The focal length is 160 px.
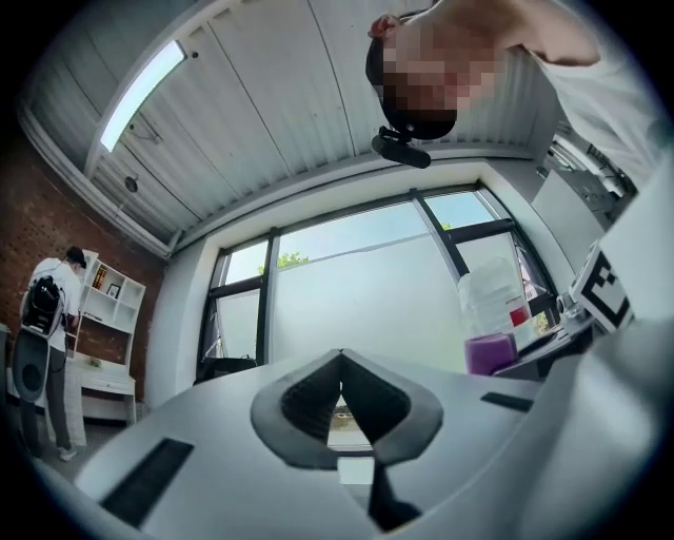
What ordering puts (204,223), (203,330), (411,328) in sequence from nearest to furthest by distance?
(411,328) < (203,330) < (204,223)

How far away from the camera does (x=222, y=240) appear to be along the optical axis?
1.88 metres

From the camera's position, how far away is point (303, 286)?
4.785ft

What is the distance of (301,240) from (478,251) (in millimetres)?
1771

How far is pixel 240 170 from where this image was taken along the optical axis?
139.0 centimetres

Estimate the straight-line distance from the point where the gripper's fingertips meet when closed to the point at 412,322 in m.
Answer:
1.16

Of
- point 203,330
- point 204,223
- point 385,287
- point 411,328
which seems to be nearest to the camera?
point 411,328

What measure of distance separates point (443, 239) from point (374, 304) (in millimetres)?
804

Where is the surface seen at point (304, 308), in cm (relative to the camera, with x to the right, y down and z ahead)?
(-29.0, 33.4, 135.5)

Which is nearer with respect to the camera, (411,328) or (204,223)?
(411,328)

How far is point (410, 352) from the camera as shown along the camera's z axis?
0.99 meters

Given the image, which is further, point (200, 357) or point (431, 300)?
point (200, 357)

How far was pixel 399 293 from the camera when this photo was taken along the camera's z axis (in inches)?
47.10

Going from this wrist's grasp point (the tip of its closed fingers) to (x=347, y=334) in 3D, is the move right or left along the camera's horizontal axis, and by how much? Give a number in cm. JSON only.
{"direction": "right", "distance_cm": 6.2}

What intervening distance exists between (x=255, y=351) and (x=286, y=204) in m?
1.47

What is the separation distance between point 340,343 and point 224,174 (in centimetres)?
207.3

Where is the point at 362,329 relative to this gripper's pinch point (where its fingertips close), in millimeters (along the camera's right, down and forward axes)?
(180, 395, 1041)

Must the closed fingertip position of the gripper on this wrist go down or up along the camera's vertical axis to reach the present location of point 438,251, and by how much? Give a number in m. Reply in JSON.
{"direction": "up", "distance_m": 0.221}

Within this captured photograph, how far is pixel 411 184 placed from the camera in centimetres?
149.6

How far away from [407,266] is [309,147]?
1480 millimetres

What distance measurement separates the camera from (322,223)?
5.759 ft

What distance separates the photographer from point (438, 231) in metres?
1.23

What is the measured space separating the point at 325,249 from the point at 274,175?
102.4 centimetres

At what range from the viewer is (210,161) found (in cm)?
120.0

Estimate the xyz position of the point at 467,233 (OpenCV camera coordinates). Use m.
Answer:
(1.180, -0.338, 1.196)

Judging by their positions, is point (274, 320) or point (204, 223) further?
point (204, 223)

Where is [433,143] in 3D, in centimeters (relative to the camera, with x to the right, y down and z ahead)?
(104.8, -139.2, 130.8)
